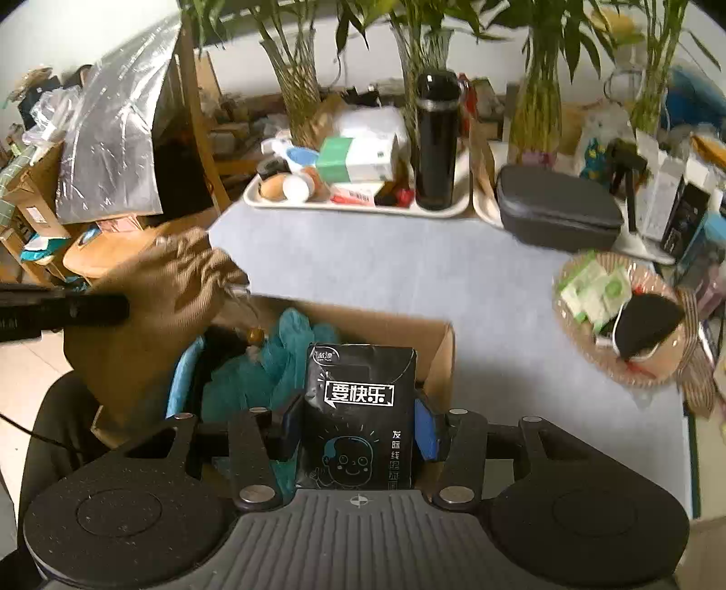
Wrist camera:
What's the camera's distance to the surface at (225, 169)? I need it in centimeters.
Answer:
95.9 centimeters
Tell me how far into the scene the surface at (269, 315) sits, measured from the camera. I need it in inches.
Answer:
10.8 inches
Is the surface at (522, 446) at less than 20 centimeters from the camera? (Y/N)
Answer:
Y
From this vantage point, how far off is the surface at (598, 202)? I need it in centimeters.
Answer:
41.5 centimeters
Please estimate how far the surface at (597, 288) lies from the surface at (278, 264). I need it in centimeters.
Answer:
47.4 centimeters
